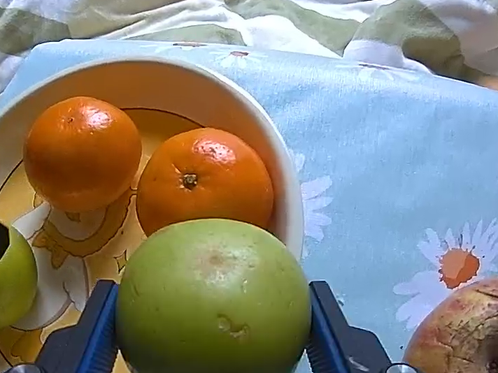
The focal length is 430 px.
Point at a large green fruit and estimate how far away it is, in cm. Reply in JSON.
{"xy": [213, 313], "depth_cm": 8.8}
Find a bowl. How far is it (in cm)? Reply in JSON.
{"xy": [166, 96], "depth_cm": 23.0}
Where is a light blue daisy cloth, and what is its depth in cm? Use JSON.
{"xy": [435, 184], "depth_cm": 19.9}
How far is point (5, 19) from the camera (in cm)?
59.1
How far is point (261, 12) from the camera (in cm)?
51.0
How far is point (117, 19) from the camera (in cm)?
59.0
